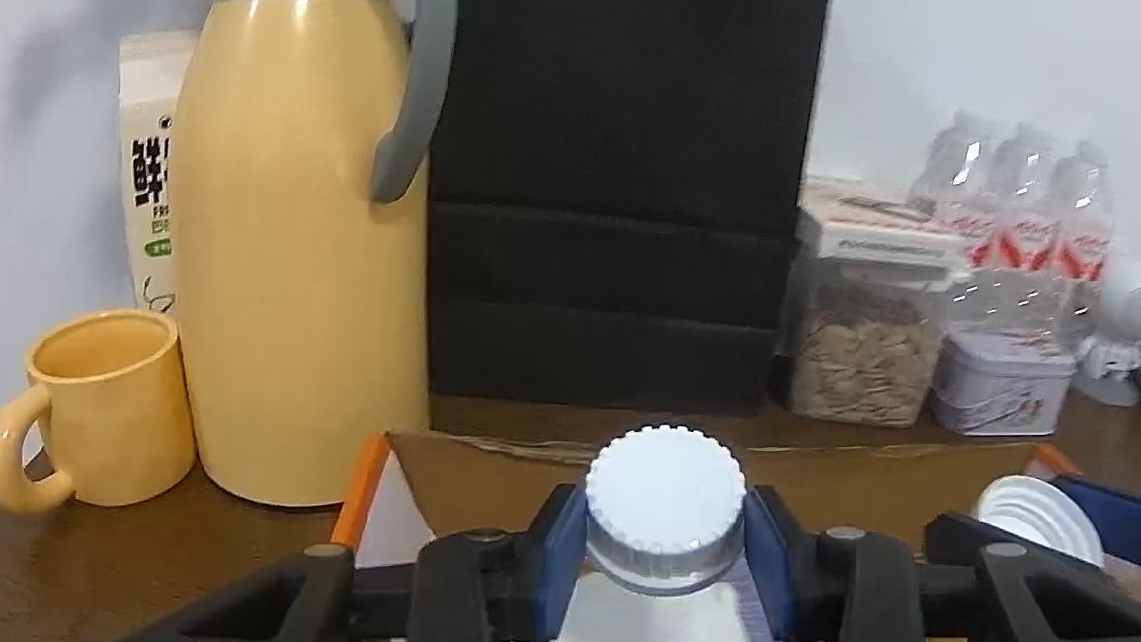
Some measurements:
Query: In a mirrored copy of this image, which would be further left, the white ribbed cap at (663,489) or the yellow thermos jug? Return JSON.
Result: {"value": "the white ribbed cap"}
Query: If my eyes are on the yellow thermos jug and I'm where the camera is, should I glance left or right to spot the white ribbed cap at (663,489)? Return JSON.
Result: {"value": "right"}
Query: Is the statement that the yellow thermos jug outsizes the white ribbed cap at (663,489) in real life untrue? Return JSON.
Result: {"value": "no"}
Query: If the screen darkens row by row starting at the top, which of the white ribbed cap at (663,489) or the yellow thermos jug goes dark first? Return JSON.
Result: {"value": "the yellow thermos jug"}
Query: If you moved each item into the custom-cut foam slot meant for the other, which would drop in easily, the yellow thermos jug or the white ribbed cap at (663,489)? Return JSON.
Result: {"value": "the white ribbed cap"}
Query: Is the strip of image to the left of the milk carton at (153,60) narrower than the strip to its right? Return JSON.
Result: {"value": "yes"}
